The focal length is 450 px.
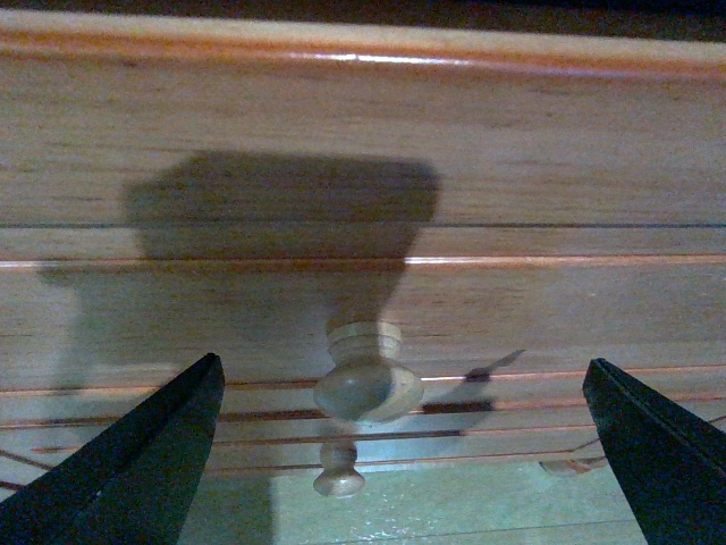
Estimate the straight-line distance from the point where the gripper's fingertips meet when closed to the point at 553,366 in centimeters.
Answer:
5.8

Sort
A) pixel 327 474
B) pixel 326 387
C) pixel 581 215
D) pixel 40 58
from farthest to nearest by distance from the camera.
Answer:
pixel 327 474
pixel 326 387
pixel 581 215
pixel 40 58

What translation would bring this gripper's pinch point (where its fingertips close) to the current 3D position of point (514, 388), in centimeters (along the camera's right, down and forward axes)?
(4.3, 1.6, 5.2)

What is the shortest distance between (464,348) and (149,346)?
0.08 meters

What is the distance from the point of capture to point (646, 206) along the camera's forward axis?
0.237 ft

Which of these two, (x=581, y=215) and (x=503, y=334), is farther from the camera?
(x=503, y=334)

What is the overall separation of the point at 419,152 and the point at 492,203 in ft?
0.05

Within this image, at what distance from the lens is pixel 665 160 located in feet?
0.21

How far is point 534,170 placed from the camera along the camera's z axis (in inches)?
2.53

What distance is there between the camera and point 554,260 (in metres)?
0.08

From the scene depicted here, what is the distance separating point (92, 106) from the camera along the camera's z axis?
5.4 centimetres

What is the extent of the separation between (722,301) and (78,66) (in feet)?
0.43

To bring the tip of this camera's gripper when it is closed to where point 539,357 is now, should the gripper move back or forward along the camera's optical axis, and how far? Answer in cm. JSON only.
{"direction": "forward", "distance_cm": 2.5}

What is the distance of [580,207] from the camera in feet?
0.23

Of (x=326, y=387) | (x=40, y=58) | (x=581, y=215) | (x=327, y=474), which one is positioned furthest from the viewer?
(x=327, y=474)

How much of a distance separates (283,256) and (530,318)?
6.0 centimetres

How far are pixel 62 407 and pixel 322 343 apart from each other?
3.62 inches

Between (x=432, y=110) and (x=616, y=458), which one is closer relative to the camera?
(x=432, y=110)

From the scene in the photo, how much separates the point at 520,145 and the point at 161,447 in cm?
7.3

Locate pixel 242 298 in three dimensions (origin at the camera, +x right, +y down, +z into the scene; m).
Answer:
(-0.023, 0.004, 0.087)

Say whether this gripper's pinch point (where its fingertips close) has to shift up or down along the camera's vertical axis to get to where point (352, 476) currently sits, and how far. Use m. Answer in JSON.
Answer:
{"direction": "down", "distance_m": 0.076}

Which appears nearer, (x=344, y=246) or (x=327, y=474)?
(x=344, y=246)

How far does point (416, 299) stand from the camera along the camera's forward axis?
0.303 feet

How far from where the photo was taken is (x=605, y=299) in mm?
99

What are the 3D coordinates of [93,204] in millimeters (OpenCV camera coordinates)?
(-39, -11, 65)

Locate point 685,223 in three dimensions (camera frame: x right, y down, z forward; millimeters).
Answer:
(56, -10, 77)

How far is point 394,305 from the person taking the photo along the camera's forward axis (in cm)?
9.4
